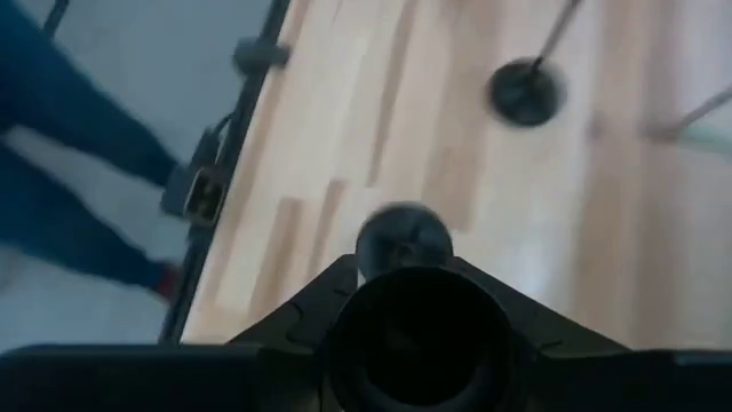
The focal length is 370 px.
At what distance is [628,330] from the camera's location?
0.958 ft

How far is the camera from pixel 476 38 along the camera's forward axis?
1.236 ft

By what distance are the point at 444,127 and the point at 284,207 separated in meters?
0.17

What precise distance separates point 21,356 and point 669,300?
383 millimetres

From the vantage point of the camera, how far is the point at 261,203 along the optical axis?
1.181ft

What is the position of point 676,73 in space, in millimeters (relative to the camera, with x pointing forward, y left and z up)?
(340, -288, 125)

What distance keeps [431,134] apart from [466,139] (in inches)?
1.28

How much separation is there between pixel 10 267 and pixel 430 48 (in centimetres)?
167.2

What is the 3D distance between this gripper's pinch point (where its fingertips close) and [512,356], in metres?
0.05

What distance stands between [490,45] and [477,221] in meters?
0.18

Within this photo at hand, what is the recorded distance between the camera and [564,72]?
35.5cm

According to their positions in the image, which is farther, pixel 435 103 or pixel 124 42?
pixel 124 42

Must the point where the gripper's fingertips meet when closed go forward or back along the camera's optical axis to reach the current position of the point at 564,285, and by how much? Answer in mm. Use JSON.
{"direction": "forward", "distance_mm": 197}

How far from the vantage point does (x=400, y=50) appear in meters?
0.38

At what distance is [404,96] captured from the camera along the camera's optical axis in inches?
14.57

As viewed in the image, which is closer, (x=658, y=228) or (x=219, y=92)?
(x=658, y=228)

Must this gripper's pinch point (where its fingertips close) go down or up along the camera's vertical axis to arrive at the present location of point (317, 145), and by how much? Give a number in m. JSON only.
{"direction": "up", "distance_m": 0.080}

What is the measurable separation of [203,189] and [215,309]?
111 millimetres

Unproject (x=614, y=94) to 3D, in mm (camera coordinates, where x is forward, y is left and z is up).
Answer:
(343, -232, 106)

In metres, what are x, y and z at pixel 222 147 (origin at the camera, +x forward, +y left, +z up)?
(0.366, 0.143, 0.061)

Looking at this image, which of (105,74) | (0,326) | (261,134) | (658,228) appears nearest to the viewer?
(658,228)

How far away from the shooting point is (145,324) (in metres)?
1.19

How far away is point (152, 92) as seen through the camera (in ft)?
4.64

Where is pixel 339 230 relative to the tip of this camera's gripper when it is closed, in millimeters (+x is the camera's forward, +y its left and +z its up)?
(234, 36, -2)

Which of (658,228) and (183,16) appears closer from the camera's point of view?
(658,228)

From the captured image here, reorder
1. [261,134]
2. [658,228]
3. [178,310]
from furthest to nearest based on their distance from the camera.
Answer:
[261,134]
[178,310]
[658,228]

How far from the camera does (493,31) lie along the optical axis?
0.38m
